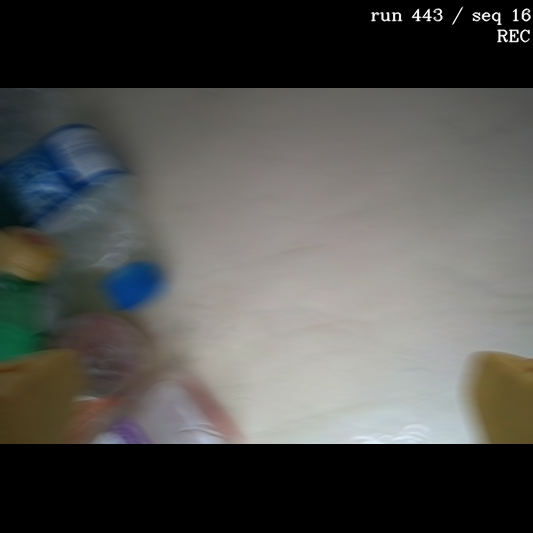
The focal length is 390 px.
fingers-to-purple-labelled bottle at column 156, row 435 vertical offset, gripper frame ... 12.5 centimetres down
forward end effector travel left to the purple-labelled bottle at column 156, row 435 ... 7.0 centimetres
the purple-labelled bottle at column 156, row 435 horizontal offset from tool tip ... 6.5 centimetres left
